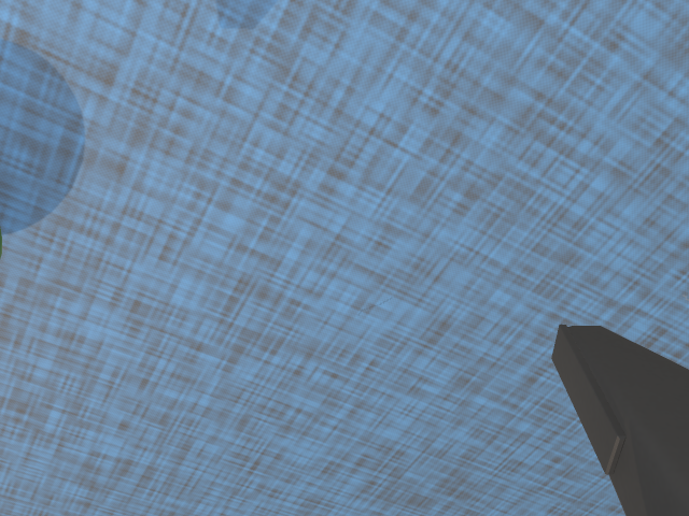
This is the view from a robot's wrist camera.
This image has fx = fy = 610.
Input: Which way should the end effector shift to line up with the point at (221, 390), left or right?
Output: left
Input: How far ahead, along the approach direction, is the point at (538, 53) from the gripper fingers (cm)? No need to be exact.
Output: 6 cm
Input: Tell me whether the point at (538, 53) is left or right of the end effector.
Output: right
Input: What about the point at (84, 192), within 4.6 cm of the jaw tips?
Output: nope
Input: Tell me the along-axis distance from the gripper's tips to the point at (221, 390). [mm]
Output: 61 mm
